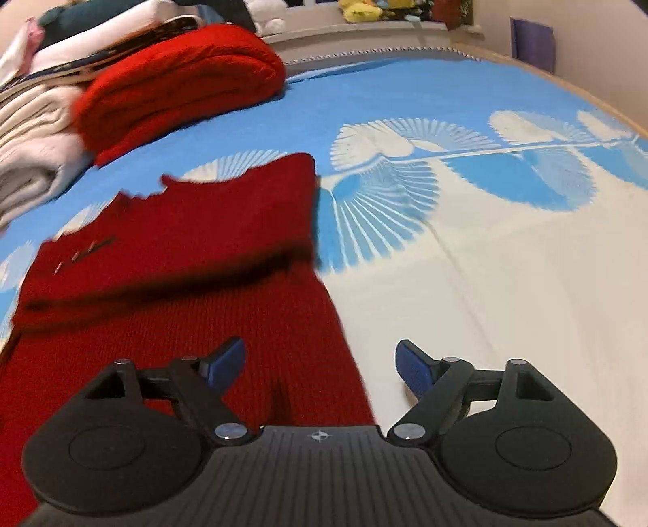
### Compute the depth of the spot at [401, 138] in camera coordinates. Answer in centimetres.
Close to 44.8 cm.

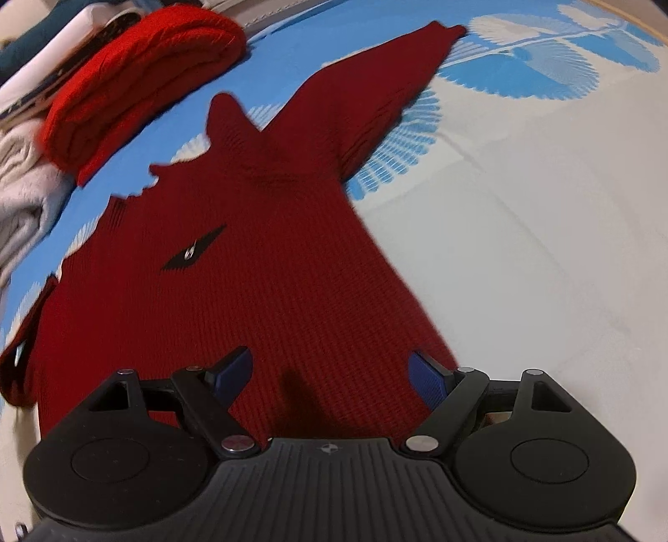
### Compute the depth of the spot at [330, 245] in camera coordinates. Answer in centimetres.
Close to 23.5 cm.

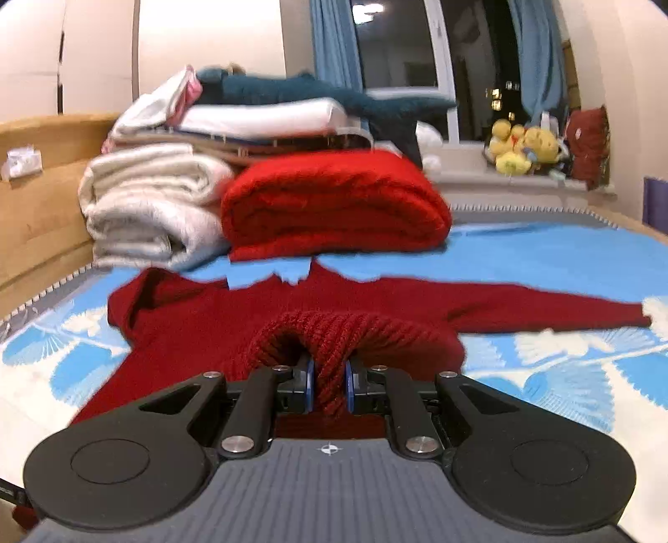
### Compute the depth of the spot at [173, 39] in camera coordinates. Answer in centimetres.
Close to 116.0 cm.

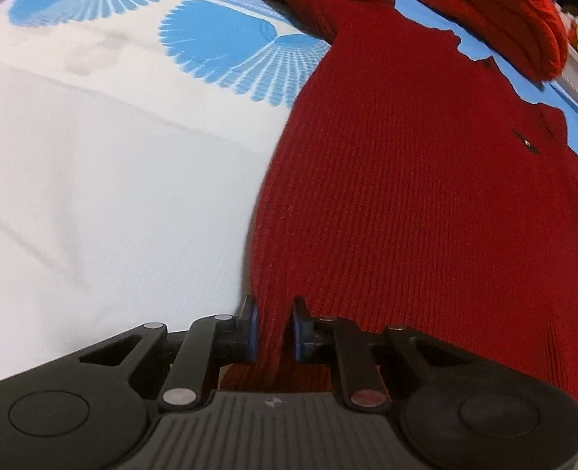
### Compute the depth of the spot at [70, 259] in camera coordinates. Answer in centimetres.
Close to 17.1 cm.

